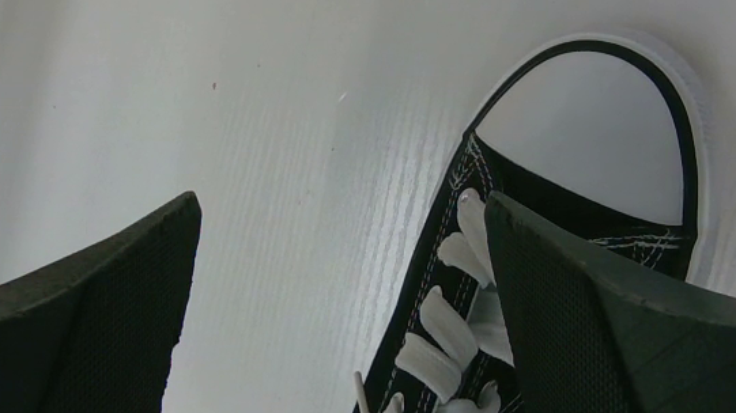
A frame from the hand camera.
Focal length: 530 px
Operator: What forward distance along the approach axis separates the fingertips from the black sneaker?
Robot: About 2.4 cm.
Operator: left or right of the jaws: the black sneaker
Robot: From what I can see, right.
